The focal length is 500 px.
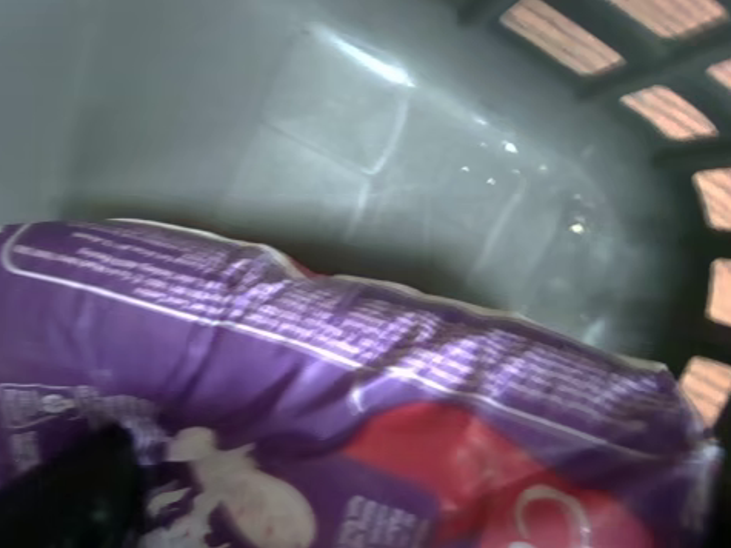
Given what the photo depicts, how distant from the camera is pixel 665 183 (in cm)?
13.2

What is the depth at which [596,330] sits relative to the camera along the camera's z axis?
0.150 metres

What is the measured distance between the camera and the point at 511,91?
4.98 inches

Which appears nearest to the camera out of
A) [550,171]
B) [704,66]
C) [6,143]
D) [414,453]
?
[414,453]

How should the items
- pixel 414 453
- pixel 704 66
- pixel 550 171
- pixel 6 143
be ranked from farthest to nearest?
pixel 550 171, pixel 6 143, pixel 704 66, pixel 414 453

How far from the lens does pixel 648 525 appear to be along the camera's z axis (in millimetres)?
66

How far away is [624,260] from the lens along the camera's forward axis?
0.144 m

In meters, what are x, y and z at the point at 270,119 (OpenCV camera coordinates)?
(-0.024, -0.039, 0.125)

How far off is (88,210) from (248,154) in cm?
4.1

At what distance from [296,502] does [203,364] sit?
24 mm

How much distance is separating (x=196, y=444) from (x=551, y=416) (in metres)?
0.054

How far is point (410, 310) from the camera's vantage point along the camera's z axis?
0.081 m

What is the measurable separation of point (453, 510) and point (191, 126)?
0.337 feet

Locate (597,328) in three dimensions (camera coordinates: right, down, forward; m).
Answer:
(0.069, 0.016, 0.149)

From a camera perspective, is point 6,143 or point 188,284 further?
point 6,143

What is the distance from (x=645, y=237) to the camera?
141 millimetres

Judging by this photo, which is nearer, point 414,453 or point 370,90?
point 414,453

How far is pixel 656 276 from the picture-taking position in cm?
14.3

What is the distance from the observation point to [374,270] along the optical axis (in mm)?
137

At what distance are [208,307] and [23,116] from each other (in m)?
0.079

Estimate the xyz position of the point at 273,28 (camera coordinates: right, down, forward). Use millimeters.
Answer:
(-22, -59, 120)

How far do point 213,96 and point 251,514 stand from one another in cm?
9.5
